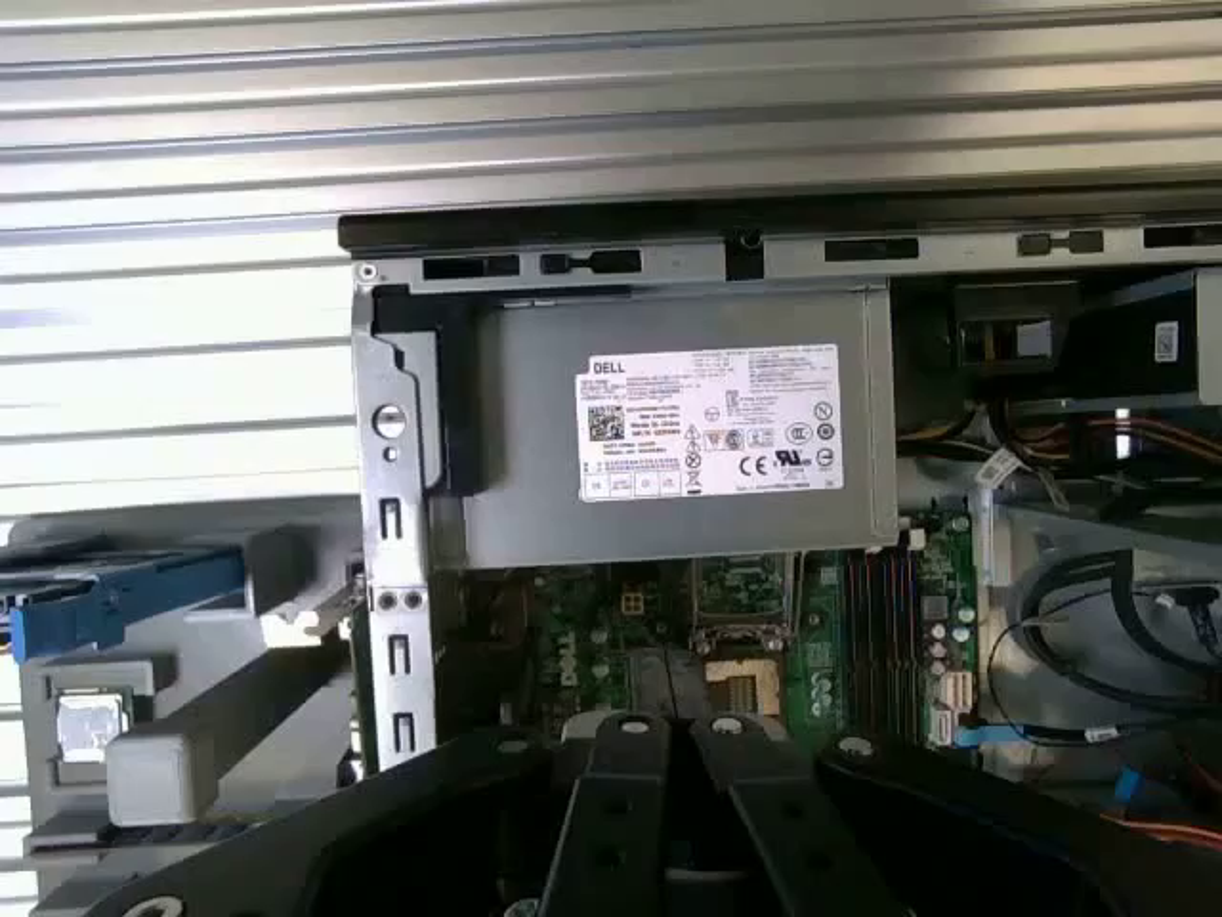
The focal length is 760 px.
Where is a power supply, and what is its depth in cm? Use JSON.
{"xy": [667, 421], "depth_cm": 22.2}
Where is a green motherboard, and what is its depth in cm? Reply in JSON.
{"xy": [631, 631], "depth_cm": 36.9}
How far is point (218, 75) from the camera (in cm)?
36.8
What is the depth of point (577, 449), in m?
0.222
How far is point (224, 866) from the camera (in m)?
0.081
